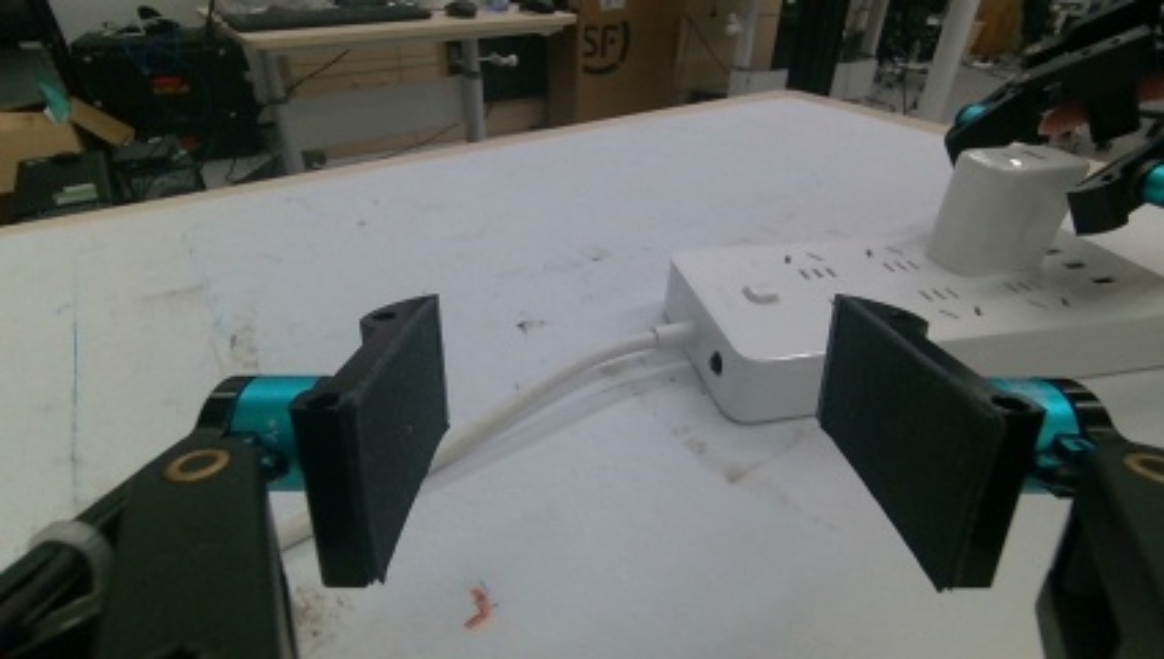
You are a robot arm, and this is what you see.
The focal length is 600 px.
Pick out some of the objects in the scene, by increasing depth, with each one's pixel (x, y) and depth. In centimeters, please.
white desk: [630, 514], 18.8 cm
white power strip: [761, 314], 23.1 cm
white desk: [303, 124], 169.6 cm
cardboard box: [619, 56], 250.0 cm

